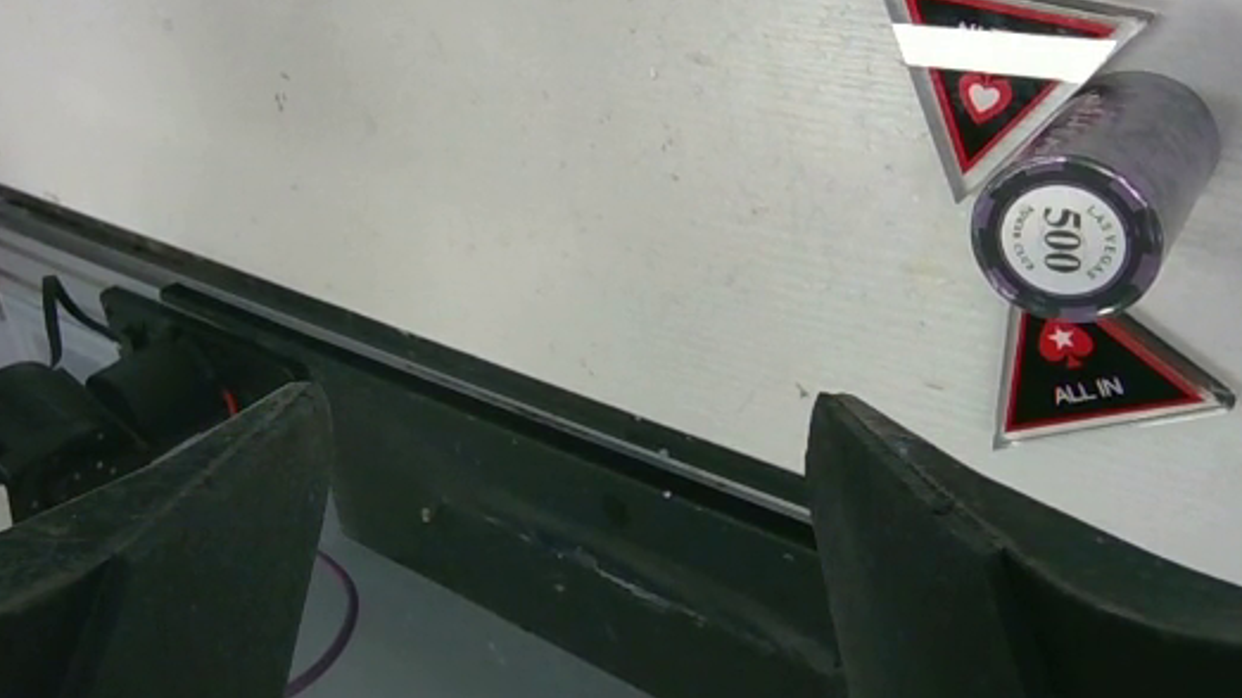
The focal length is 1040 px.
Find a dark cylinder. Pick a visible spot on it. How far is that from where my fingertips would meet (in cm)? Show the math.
Where the fingertips would meet: pixel (564, 405), depth ≈ 14.9 cm
Dark cylinder: pixel (1079, 214), depth ≈ 22.0 cm
Ahead = object depth - fingertip depth = 22.0 - 14.9 = 7.1 cm
Right of the fingertips ≈ 10.9 cm
Down from the fingertips ≈ -3.2 cm
Total distance = √(ahead² + right² + down²) = √(7.1² + 10.9² + (-3.2)²) = 13.4 cm
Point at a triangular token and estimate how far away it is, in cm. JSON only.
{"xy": [1093, 373], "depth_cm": 29.7}
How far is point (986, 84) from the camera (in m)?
0.281
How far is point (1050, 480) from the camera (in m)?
0.328
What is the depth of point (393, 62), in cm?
43.0
